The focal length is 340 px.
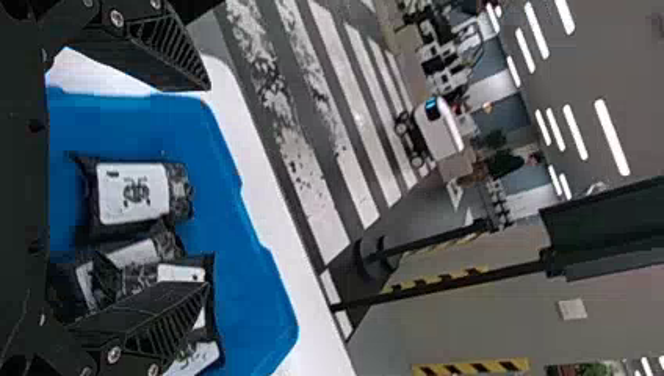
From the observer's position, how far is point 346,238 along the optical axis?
2423 mm

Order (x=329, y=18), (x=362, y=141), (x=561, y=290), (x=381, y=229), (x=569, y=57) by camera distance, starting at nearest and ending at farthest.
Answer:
(x=561, y=290), (x=381, y=229), (x=362, y=141), (x=329, y=18), (x=569, y=57)

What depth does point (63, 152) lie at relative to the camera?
323mm

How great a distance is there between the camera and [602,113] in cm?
504.3

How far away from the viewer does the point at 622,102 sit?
4330mm

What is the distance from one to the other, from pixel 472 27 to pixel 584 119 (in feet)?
20.265

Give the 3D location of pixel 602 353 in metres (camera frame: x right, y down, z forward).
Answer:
(1.631, 1.009, 2.031)

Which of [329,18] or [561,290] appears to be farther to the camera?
[329,18]

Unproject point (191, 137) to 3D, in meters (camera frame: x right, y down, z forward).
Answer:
(-0.170, -0.060, 0.408)

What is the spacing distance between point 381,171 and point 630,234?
2.326 metres

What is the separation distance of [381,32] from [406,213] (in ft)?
12.470

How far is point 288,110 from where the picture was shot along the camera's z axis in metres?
2.296

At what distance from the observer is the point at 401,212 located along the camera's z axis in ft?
11.943

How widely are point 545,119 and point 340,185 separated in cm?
834.4

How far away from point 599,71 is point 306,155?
4772mm

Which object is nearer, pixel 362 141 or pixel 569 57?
pixel 362 141

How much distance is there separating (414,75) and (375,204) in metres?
4.956

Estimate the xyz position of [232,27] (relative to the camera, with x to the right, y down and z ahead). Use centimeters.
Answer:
(-60.1, -96.1, 203.1)

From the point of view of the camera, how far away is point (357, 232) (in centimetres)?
260.1

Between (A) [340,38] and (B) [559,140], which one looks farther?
(B) [559,140]

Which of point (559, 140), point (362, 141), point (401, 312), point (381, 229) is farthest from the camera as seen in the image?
point (559, 140)

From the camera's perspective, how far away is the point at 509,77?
1117.5 cm

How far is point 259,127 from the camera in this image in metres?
1.949
